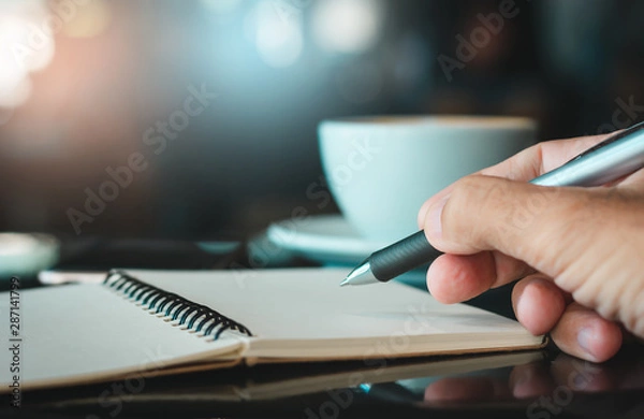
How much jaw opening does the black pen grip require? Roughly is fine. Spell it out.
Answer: one centimetre
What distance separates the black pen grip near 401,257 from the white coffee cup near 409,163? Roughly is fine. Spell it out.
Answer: thirteen centimetres
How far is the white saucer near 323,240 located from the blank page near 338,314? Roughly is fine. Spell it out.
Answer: fifteen centimetres
